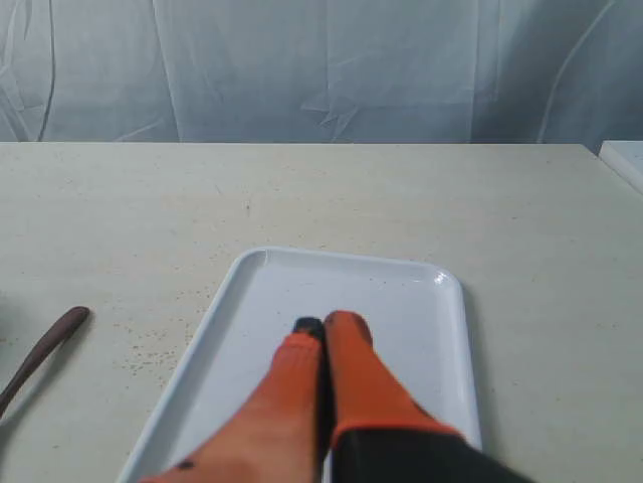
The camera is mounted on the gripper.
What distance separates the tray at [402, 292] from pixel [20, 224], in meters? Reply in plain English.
distance from the tray at [402, 292] to pixel [20, 224] is roughly 0.384 m
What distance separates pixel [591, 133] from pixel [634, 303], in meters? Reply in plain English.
distance from pixel [591, 133] to pixel [634, 303] is roughly 0.455 m
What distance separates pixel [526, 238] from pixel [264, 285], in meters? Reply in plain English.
distance from pixel [526, 238] to pixel [264, 285] is roughly 0.258 m
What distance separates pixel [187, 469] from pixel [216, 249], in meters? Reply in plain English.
distance from pixel [187, 469] to pixel [216, 249] is roughly 0.414 m
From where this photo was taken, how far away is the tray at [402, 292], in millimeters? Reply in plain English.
The tray at [402, 292] appears at a camera distance of 415 mm.
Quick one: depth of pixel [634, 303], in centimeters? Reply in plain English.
In this image, the depth of pixel [634, 303] is roughly 40.4 cm.
